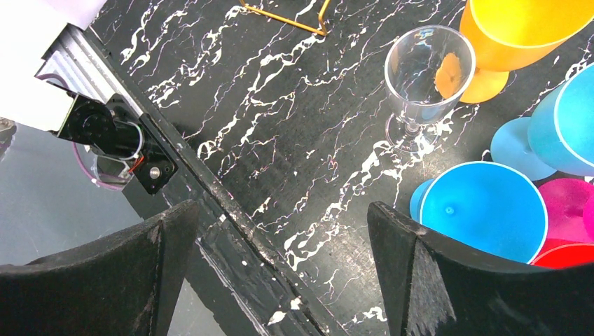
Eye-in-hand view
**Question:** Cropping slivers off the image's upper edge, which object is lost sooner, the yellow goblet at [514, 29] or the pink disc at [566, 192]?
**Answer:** The yellow goblet.

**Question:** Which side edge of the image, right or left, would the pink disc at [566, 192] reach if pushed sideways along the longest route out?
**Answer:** Left.

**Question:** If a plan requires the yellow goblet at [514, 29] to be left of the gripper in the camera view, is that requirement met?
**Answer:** No.

